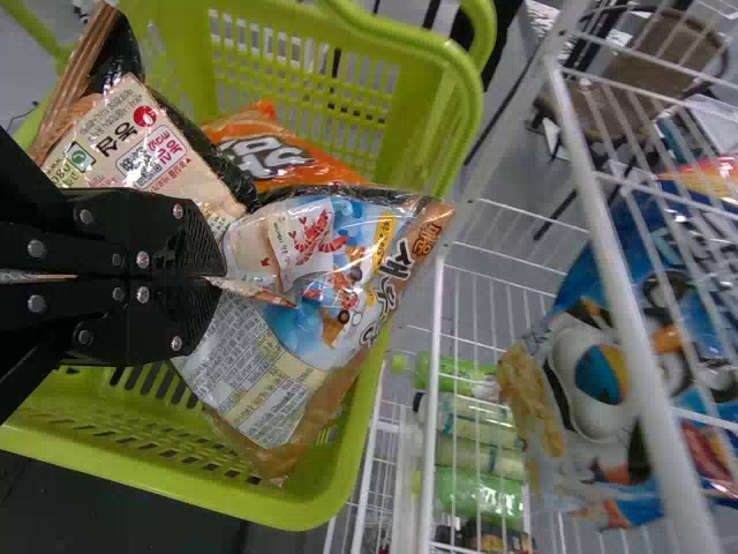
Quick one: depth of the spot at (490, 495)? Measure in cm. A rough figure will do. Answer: 65 centimetres
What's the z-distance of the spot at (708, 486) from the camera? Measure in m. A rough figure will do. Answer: 0.31 metres
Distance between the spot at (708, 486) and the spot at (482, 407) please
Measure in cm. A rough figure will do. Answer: 41 centimetres
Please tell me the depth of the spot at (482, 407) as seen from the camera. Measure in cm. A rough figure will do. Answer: 70 centimetres
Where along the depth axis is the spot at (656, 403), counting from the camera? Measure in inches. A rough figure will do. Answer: 7 inches
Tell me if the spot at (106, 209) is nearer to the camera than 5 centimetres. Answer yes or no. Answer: no
